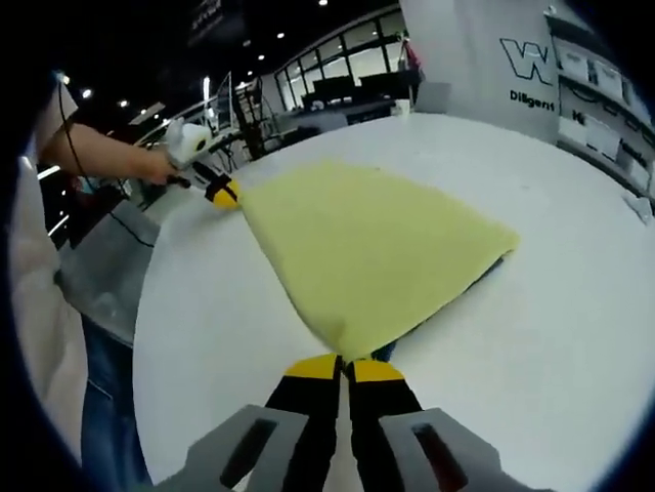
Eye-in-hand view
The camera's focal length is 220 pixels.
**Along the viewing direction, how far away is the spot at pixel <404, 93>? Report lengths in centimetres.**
The camera is 198.4 cm from the spot at pixel <404, 93>.

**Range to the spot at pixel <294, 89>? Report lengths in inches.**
187.0 in from the camera.

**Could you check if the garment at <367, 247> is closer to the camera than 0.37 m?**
Yes.

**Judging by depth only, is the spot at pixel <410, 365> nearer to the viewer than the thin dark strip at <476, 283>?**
Yes.

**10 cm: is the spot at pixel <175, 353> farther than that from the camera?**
Yes.

